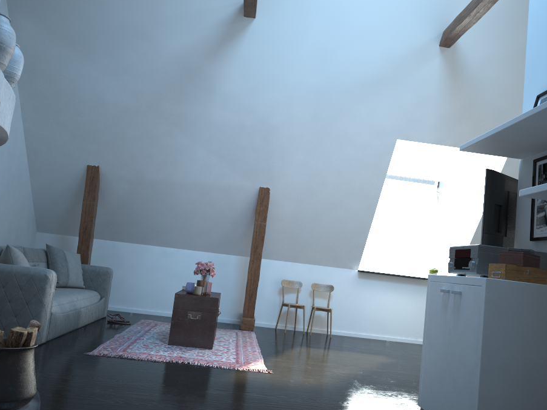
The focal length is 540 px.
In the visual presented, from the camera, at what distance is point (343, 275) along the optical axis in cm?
779

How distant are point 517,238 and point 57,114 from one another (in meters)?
5.30

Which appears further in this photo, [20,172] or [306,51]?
[20,172]

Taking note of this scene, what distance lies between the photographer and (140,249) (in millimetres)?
7613

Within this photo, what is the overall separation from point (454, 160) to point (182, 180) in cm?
371

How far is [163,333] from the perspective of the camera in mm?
5830

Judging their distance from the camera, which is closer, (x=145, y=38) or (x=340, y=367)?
(x=340, y=367)

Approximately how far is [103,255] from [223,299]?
5.90ft

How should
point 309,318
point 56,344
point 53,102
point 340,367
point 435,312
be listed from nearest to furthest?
point 435,312 < point 56,344 < point 340,367 < point 53,102 < point 309,318

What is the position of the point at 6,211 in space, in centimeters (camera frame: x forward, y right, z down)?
(648, -319, 7)

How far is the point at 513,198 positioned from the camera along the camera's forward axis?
12.9 feet

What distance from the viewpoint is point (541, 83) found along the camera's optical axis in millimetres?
3733

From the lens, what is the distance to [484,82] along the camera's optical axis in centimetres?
617

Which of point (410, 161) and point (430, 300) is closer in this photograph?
point (430, 300)

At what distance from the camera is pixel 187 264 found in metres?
7.64

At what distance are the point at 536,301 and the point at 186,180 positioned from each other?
492 cm

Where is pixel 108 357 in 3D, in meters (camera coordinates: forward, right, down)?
(4.25, -1.29, 1.19)

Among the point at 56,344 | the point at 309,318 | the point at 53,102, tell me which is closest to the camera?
the point at 56,344

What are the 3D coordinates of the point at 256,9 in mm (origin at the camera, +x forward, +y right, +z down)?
(5655, -179, -2066)

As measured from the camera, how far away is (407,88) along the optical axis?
6.24 metres

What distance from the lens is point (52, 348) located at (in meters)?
4.33

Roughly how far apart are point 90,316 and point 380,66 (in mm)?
4261

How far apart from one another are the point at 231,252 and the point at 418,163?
9.88ft
